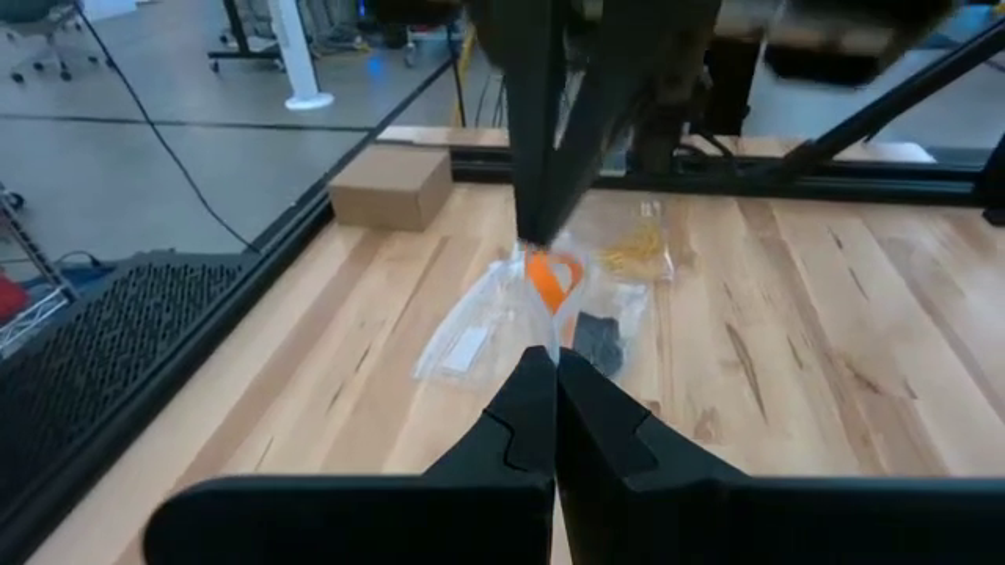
Tell me the width of the small cardboard box in the real world.
[A] 13.7 cm
[B] 23.4 cm
A
